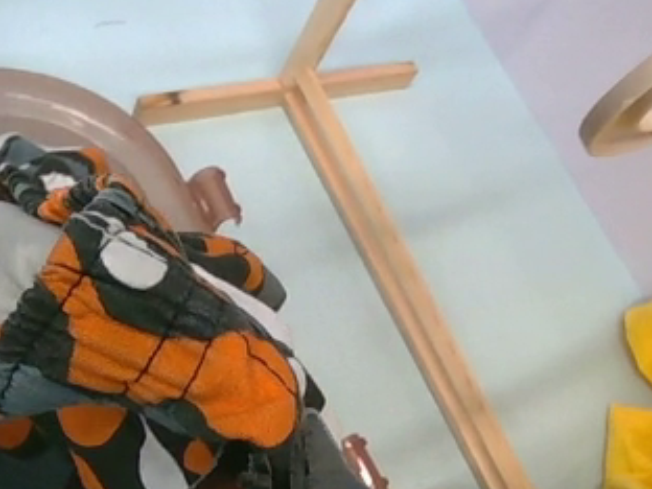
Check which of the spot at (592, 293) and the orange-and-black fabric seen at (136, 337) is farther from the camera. The spot at (592, 293) is the more distant one.
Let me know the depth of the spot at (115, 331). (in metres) Looks like 0.117 metres.
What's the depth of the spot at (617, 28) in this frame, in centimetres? Roughly 73.6 centimetres.
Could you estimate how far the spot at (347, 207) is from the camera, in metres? Roughly 0.652 metres from the viewpoint.
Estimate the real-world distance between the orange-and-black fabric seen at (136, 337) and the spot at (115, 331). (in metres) ~0.003 metres
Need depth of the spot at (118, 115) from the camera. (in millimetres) About 488 millimetres from the camera.
